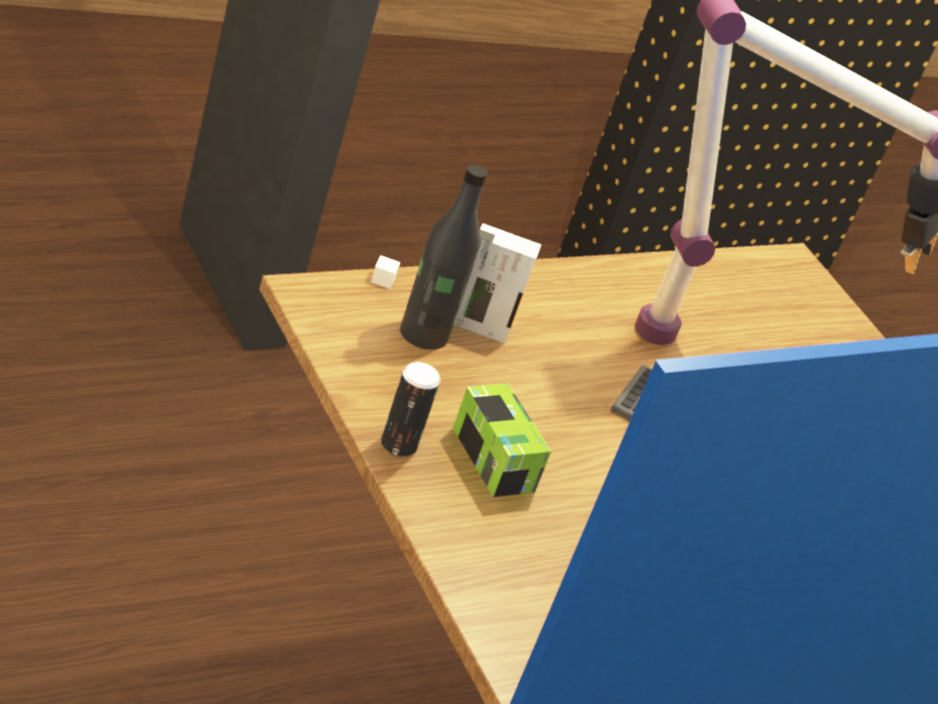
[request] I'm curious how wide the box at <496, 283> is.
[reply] In reality, the box at <496, 283> is 8cm wide.
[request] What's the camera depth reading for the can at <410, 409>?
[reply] The distance between the camera and the can at <410, 409> comes out to 258cm.
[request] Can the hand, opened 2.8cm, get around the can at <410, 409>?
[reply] No
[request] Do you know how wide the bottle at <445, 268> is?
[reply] In reality, the bottle at <445, 268> is 7cm wide.
